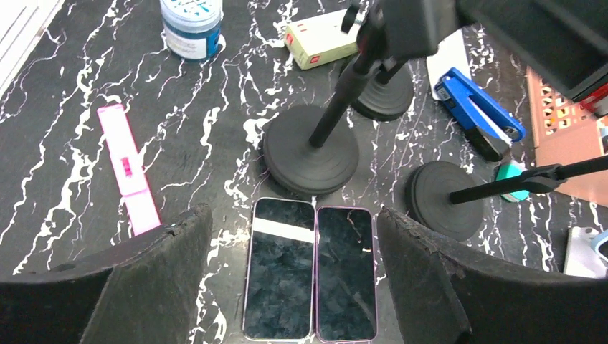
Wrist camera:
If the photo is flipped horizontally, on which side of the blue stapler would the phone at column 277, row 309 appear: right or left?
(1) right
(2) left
(1)
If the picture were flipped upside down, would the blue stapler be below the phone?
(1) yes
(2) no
(1)
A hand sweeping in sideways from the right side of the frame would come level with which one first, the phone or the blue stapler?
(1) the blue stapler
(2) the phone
(1)
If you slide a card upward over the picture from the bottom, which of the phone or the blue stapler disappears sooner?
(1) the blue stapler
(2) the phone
(2)
